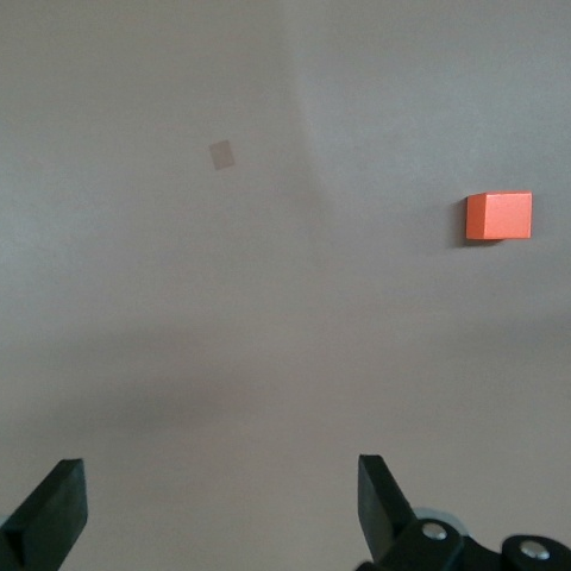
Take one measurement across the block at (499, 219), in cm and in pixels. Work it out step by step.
Real size ≈ 5.1 cm
Edge pixels: (499, 190), (499, 239)
Size in pixels = 239 - 190 = 49 px
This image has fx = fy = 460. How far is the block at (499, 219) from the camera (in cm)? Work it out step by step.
Depth = focal length * real size / size in pixels = 460 * 5.1 / 49 = 47.9 cm
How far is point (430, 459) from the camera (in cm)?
56.6
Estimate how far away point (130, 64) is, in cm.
52.3
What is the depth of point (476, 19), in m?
0.500
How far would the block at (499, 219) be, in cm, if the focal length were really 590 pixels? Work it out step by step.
Depth = focal length * real size / size in pixels = 590 * 5.1 / 49 = 61.4 cm
